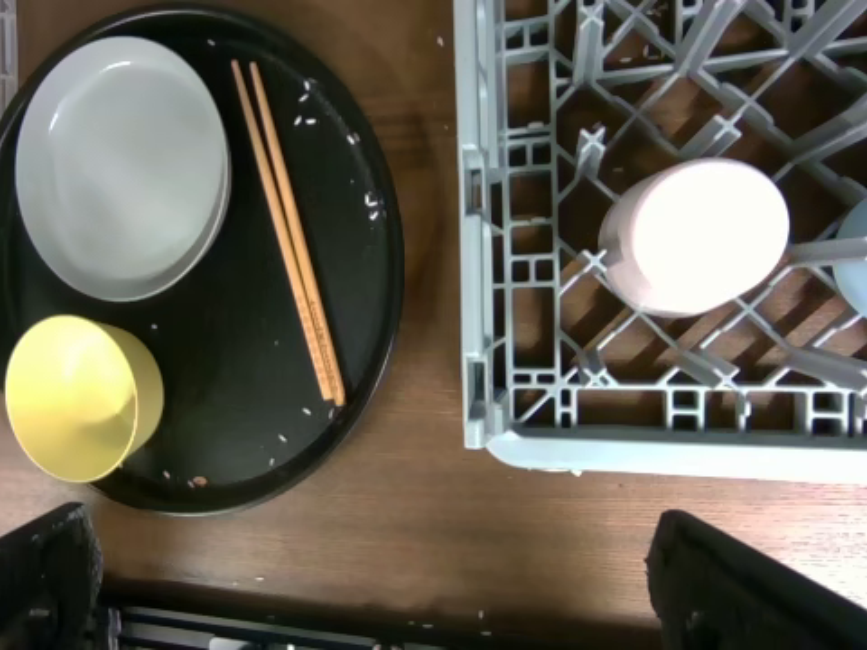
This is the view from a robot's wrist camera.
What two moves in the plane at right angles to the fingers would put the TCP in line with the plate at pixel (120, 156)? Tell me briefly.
19.3 centimeters left and 0.3 centimeters up, then it's aligned.
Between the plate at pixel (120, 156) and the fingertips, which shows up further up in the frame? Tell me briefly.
In the frame, the plate at pixel (120, 156) appears further up.
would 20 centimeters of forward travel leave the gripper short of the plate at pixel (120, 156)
Yep.
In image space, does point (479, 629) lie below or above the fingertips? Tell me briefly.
In the frame, point (479, 629) is below the fingertips.
